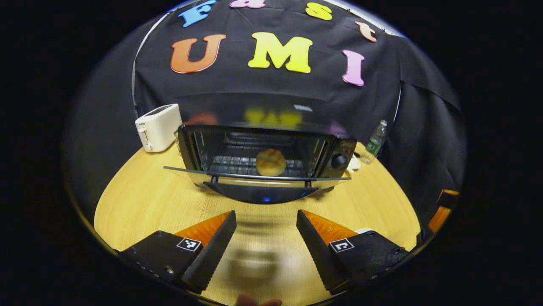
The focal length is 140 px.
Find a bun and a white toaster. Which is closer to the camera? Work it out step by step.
Bun: at (270, 158), depth ~ 27.5 cm
White toaster: at (157, 124), depth ~ 32.6 cm
Compare the depths: 27.5 < 32.6
Closer: bun
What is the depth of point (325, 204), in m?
0.276
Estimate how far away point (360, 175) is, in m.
0.378
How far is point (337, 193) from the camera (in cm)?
30.9
